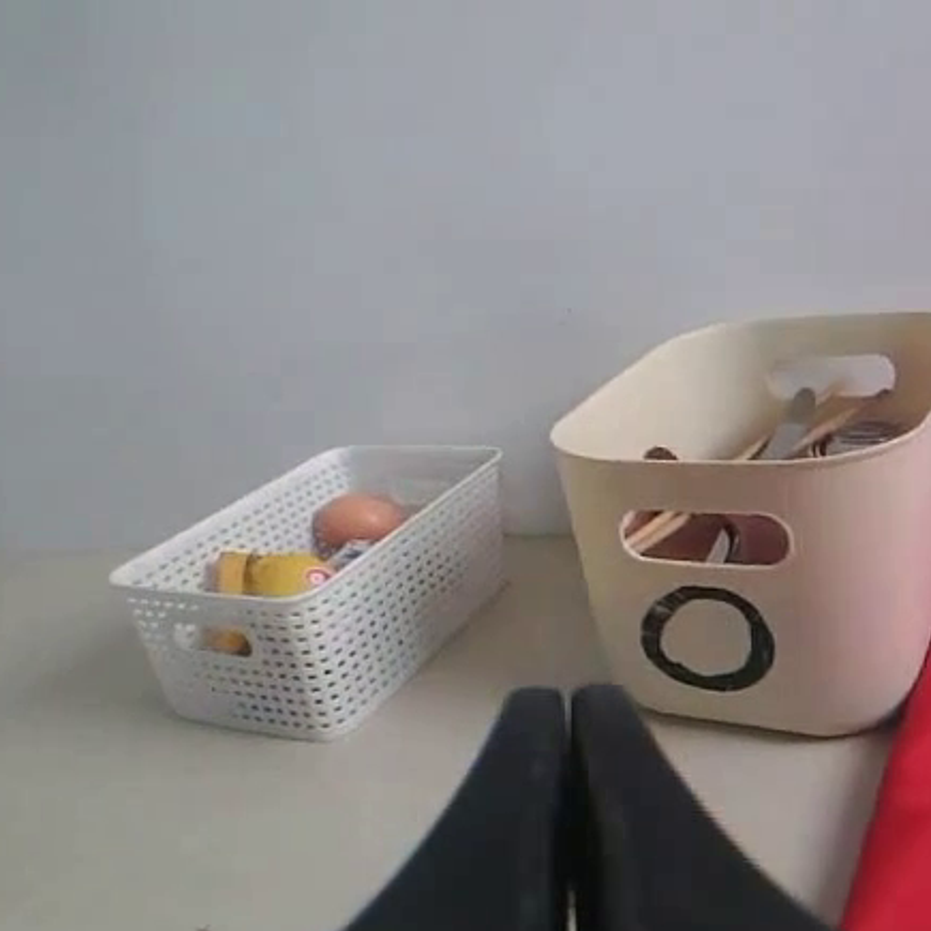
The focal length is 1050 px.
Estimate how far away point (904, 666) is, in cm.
48.1
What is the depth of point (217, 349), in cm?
80.1
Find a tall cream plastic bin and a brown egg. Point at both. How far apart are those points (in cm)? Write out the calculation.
Tall cream plastic bin: at (807, 643), depth ≈ 46.2 cm
Brown egg: at (356, 514), depth ≈ 72.1 cm
Offset across the image ≈ 25.0 cm
Depth offset = 72.1 - 46.2 = 25.9 cm
Distance = √(offset across the image² + depth offset²) = √(25.0² + 25.9²) = 36.0 cm
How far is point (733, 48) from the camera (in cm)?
61.0
